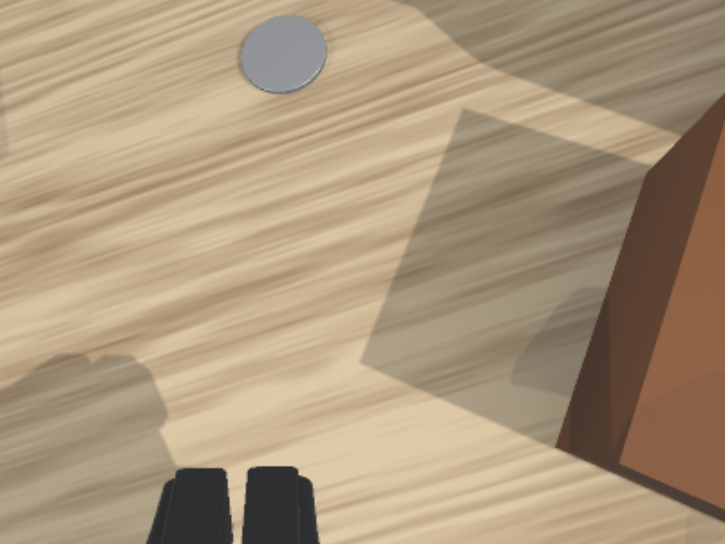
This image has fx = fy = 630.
Q1. How far does the coin located at (284,55) lie from the point of view of this shot, in millimeters?
A1. 159 mm

Q2. How far does point (47,427) lie from the point of view of this shot, in millimeters?
A2. 146 mm

Q3. How far does point (588,295) lie from the point of view of this shot, in millimeters?
A3. 143 mm

Q4. How far does point (628,230) lie from the point of view of this shot, in millimeters?
A4. 144 mm

Q5. How far does point (44,239) lie from the point of view of this shot, in millimeters?
A5. 156 mm

Q6. How far does point (31,154) lie from the point of view of this shot, in millimeters?
A6. 161 mm

Q7. How far is point (44,239) to the coin located at (284,55), in millimeters?
A7. 79 mm

Q8. Which is more close to camera, point (107,214) or point (695,221)?
A8. point (695,221)

